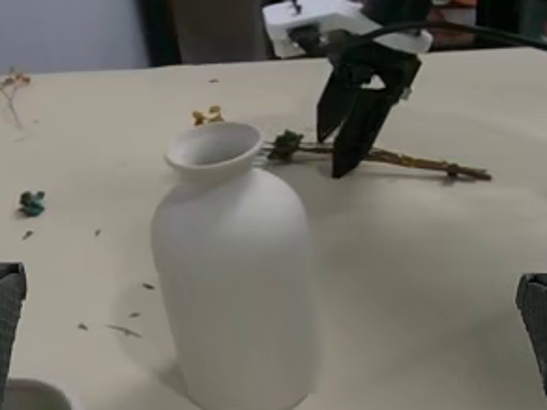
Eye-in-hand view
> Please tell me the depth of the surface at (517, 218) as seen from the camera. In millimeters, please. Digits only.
473
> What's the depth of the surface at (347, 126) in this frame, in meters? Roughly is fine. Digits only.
0.52
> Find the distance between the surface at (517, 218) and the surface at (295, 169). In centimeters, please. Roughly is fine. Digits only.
17
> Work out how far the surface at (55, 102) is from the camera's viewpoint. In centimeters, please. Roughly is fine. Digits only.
77
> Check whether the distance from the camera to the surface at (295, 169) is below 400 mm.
no
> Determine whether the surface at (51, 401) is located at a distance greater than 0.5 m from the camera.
no
